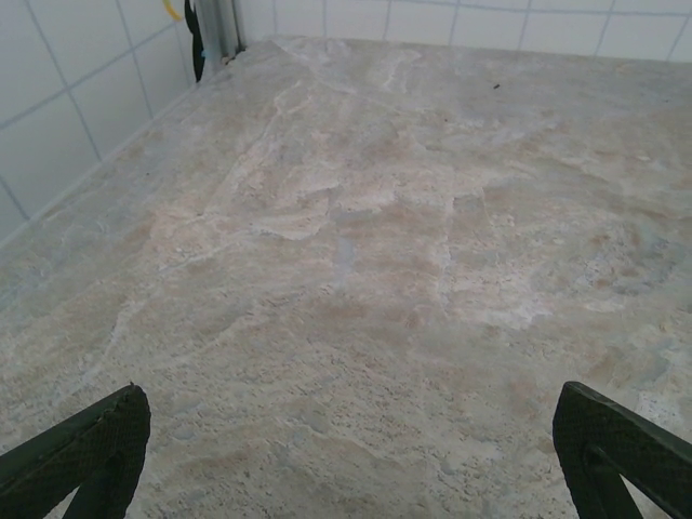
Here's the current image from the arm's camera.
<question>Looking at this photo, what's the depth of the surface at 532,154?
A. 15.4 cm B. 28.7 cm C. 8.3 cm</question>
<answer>B</answer>
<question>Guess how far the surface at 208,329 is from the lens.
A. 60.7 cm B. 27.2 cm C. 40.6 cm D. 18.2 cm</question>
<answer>D</answer>
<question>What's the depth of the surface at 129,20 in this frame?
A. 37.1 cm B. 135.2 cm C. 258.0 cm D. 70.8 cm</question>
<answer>A</answer>
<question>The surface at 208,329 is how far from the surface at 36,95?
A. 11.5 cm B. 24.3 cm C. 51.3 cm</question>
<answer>B</answer>
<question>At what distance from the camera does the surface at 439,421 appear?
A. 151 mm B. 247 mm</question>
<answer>A</answer>
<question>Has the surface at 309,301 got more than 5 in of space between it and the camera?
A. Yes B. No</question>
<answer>A</answer>
